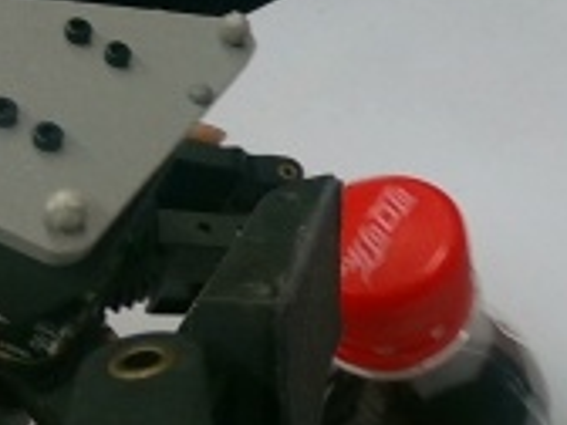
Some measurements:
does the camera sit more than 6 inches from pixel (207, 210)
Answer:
yes
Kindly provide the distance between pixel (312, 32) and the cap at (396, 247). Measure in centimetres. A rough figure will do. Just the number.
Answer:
42
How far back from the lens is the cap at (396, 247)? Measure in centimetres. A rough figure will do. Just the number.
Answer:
12
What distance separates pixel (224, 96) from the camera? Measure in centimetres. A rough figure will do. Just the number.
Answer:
49
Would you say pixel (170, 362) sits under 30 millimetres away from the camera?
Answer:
no
